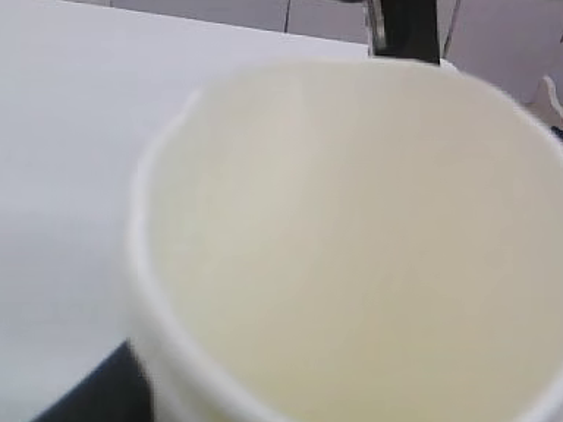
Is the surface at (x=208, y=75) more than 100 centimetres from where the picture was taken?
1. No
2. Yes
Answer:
1
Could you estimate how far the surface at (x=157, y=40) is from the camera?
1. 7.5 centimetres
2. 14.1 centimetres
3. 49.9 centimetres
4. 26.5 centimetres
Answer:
3
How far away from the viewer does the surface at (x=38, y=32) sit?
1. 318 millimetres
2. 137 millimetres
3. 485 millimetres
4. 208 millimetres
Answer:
3
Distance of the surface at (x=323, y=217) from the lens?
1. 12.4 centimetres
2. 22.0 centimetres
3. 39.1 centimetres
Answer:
1
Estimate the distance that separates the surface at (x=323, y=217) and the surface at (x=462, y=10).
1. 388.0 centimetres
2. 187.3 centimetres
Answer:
2
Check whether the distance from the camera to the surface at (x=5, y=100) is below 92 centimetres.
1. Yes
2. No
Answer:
1
